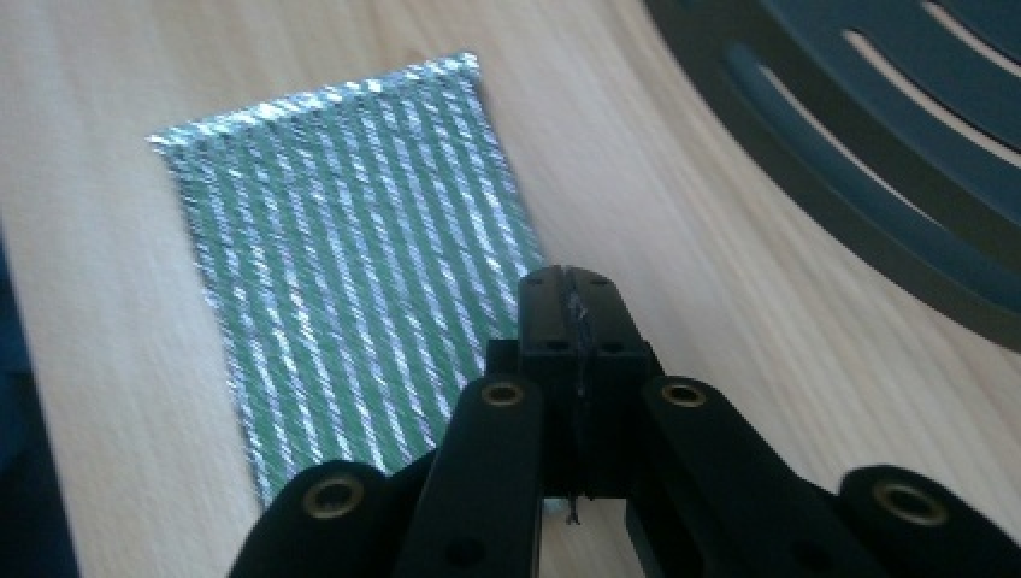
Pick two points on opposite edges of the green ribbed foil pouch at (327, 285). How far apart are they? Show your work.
Real span: about 9.0 cm
Endpoints: (217, 319), (528, 224)
Span in pixels = sqrt((528 - 217)^2 + (319 - 224)^2) = 325 px
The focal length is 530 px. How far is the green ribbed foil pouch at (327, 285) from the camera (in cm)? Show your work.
Depth = focal length * real span / span in pixels = 530 * 9.0 / 325 = 14.7 cm
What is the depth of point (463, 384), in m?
0.142
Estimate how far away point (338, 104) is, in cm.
16.4
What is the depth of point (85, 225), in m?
0.144
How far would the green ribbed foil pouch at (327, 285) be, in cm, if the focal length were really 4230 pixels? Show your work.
Depth = focal length * real span / span in pixels = 4230 * 9.0 / 325 = 117.1 cm
